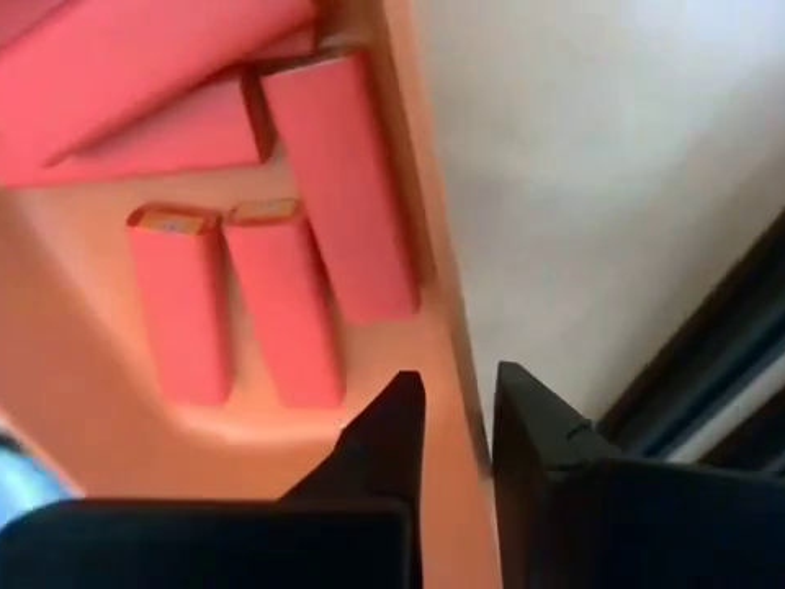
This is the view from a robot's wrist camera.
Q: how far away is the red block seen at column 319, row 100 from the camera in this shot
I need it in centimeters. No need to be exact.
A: About 12 centimeters.
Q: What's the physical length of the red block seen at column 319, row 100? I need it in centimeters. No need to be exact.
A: About 7 centimeters.
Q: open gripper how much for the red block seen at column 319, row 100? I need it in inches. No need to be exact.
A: About 1 inch.
